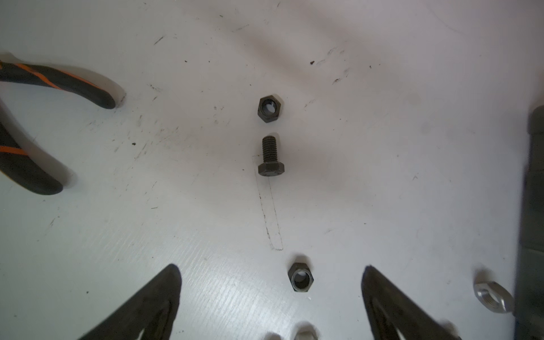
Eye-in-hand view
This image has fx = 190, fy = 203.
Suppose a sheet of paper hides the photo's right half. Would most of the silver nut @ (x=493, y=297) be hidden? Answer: yes
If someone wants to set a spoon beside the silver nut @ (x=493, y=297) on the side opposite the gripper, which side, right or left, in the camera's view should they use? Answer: right
